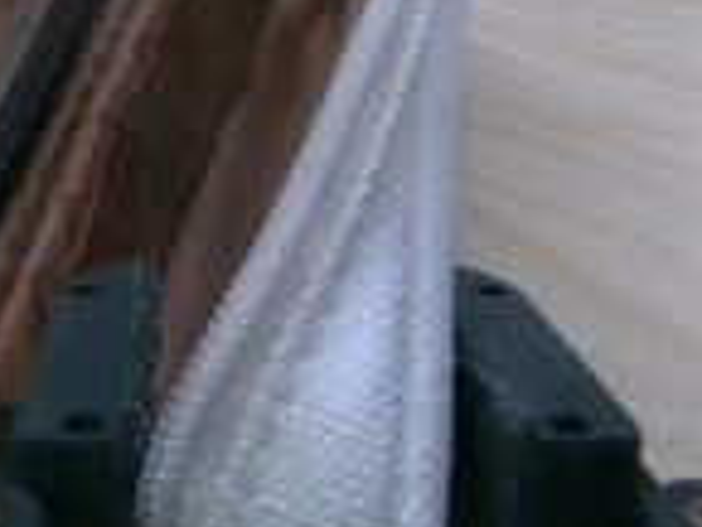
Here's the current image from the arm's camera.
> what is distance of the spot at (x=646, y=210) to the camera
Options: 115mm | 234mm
234mm
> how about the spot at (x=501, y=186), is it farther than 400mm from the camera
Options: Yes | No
No
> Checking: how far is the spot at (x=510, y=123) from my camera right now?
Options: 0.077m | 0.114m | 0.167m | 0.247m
0.247m
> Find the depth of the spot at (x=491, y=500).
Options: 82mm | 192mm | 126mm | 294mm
82mm
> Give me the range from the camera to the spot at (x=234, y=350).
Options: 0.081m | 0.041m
0.081m
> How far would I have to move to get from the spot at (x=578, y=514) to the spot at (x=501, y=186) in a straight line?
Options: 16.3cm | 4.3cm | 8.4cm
16.3cm
